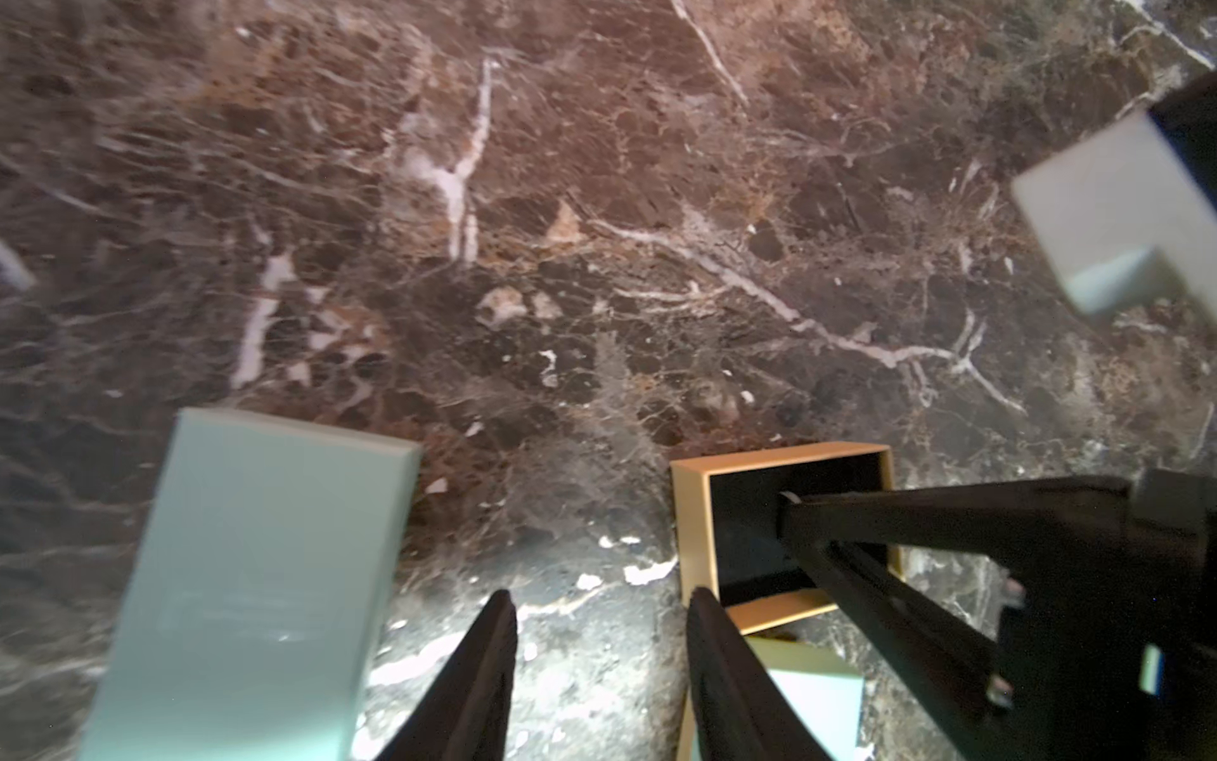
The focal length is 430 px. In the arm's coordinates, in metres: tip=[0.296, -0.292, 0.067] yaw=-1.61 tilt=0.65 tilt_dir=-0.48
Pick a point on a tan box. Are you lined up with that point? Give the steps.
Tan box: pixel (767, 595)
Going straight down, the gripper lands at: (549, 545)
Offset right in the image: about 0.077 m
Offset up in the image: about -0.019 m
Image right, in the arm's axes = (cos(yaw), sin(yaw)) = (cos(-1.61), sin(-1.61)) = (-0.039, -0.999)
Image up, in the arm's axes = (-sin(yaw), cos(yaw)) = (0.999, -0.039)
Move = offset right * image right + offset up * image up = 0.077 * (-0.039, -0.999) + (-0.019) * (0.999, -0.039) = (-0.022, -0.076) m
Goal = tip + move = (0.296, -0.292) + (-0.022, -0.076) = (0.274, -0.368) m
Distance to move = sqrt((-0.022)^2 + (-0.076)^2) = 0.079 m
Lined up (within 0.02 m)? 0.079 >= 0.02, so no
